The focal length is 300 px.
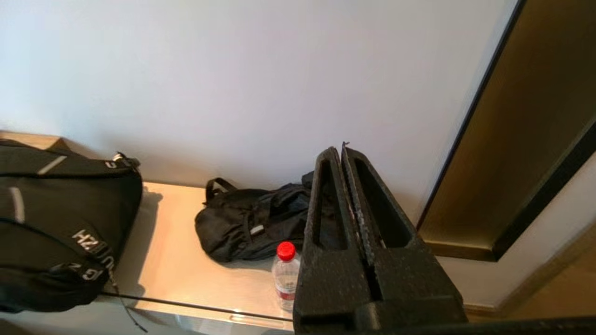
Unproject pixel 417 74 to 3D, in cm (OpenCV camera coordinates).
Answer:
(23.3, -18.8, 59.7)

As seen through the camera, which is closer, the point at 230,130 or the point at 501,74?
the point at 501,74

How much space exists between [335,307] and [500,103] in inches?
27.75

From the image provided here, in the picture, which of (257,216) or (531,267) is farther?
(531,267)

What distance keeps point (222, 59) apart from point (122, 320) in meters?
0.676

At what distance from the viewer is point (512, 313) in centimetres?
130.1

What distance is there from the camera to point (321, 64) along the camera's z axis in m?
0.613

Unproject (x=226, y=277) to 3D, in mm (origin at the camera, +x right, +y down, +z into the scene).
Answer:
(-177, 259, 721)

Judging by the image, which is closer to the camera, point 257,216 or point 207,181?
point 257,216

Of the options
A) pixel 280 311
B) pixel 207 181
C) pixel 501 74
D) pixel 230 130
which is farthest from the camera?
pixel 207 181

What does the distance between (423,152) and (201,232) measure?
0.579 meters

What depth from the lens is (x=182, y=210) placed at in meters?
0.870

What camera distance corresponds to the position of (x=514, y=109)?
628 millimetres

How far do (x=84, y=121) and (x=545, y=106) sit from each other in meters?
1.122

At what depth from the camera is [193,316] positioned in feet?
2.186

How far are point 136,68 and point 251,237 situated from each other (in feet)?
1.540

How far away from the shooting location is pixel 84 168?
0.704 m

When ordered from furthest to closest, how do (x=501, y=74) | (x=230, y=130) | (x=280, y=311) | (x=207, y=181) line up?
1. (x=207, y=181)
2. (x=230, y=130)
3. (x=280, y=311)
4. (x=501, y=74)

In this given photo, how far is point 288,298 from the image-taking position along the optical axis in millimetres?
617

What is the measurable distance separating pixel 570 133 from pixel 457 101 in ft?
0.934

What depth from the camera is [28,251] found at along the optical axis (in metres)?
0.544

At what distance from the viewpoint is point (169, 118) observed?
0.772 metres

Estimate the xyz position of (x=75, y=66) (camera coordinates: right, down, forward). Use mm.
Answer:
(-529, -243, 704)
